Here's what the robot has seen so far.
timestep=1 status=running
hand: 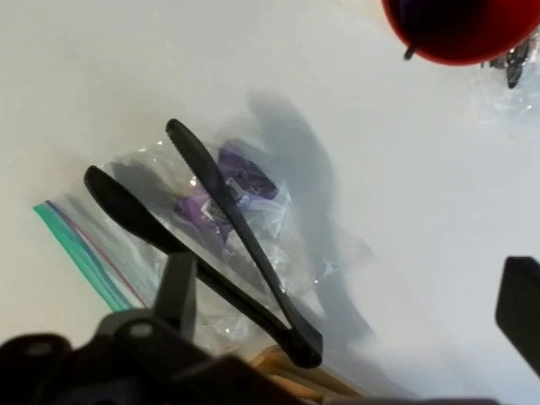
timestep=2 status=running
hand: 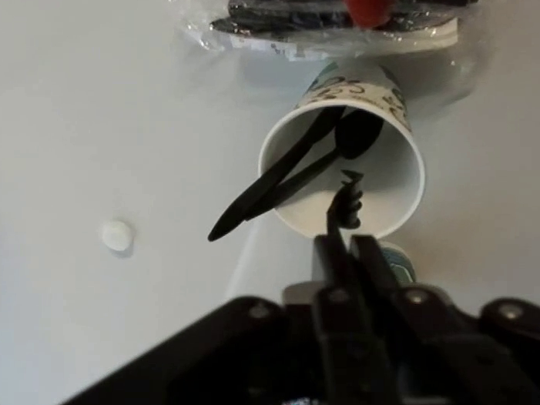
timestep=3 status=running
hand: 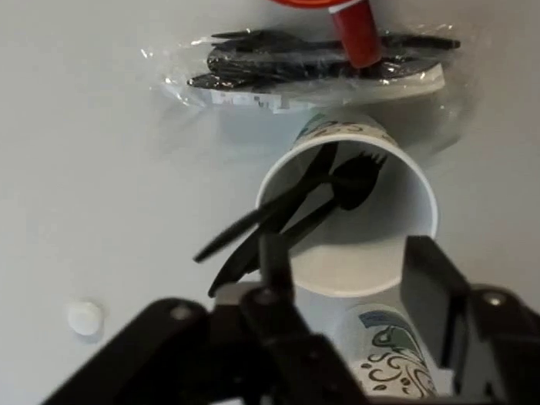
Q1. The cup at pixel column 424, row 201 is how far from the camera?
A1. Around 0.285 meters.

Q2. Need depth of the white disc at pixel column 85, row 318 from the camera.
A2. Around 0.461 meters.

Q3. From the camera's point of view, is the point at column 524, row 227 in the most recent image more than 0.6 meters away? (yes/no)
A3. No.

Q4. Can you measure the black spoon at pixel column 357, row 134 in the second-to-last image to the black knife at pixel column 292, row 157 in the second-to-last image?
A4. Around 0.055 meters.

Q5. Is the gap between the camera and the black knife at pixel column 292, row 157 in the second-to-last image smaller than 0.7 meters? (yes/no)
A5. Yes.

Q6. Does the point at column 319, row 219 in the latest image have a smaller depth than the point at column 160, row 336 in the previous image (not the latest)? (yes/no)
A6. Yes.

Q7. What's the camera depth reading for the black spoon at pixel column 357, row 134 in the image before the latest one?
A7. Around 0.365 meters.

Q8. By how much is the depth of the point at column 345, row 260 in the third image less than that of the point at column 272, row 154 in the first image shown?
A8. 0.065 meters.

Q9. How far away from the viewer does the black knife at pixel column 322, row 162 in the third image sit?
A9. Around 0.339 meters.

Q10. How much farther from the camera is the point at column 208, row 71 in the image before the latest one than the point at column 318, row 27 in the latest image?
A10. 0.060 meters.

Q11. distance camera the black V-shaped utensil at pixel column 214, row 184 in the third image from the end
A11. Around 0.345 meters.

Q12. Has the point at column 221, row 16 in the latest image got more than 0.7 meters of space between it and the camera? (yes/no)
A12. No.

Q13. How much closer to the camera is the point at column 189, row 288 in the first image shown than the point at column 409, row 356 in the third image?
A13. 0.233 meters.

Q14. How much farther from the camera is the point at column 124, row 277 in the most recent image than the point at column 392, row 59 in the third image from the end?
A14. 0.069 meters.

